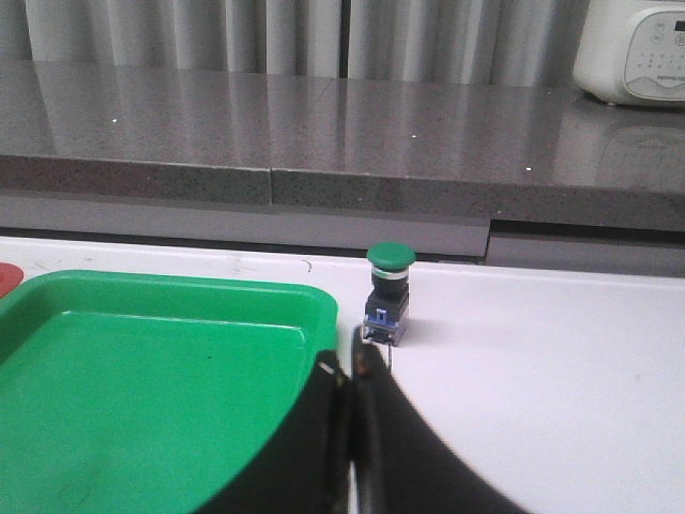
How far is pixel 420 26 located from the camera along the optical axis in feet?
3.301

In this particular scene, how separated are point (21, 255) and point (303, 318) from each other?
1.052 ft

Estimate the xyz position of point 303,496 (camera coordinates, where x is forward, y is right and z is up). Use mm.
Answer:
(64, -4, -30)

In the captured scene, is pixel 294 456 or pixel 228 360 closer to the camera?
pixel 294 456

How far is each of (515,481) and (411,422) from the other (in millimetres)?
267

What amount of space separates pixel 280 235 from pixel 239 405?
248 mm

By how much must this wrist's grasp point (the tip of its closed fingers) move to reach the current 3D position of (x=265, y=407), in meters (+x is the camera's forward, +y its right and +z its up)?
(0.236, -0.052, -0.077)

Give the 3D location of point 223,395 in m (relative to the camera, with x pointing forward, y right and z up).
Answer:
(0.362, -0.079, -0.103)

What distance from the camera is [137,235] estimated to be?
587 millimetres

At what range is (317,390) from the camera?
93mm

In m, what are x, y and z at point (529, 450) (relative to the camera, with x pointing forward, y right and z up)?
(0.330, 0.118, -0.128)

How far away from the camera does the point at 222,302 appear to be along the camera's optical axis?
0.439 metres

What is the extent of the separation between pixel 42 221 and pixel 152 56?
636 millimetres

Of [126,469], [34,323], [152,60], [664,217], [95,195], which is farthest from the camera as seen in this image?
[152,60]

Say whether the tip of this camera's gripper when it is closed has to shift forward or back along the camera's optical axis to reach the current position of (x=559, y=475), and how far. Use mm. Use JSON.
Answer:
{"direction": "forward", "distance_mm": 196}

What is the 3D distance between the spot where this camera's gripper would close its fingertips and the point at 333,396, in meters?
0.027

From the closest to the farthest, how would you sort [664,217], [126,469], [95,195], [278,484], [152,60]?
[278,484] < [126,469] < [664,217] < [95,195] < [152,60]

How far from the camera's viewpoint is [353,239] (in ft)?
1.863

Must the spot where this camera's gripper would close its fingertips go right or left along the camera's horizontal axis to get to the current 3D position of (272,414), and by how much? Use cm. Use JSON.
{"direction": "left", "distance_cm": 4.7}

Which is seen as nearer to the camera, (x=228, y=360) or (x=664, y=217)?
(x=228, y=360)

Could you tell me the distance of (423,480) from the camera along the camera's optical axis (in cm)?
6.7

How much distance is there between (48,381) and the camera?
0.367 meters

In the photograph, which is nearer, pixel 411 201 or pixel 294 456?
pixel 294 456

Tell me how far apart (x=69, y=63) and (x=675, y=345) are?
1.151 metres

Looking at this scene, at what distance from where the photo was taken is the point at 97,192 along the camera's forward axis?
21.76 inches

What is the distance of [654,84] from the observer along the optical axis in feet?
2.761

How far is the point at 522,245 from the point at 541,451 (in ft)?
0.867
